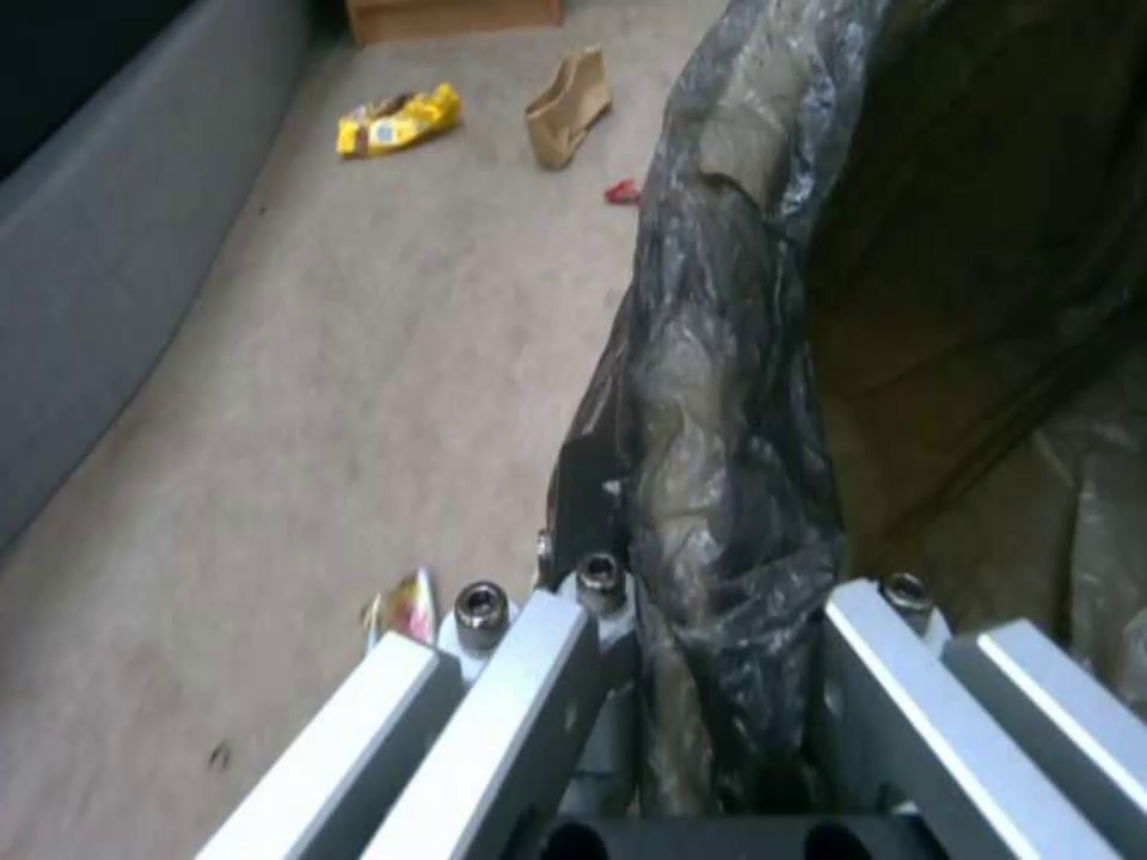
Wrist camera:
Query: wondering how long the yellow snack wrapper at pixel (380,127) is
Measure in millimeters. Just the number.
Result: 188
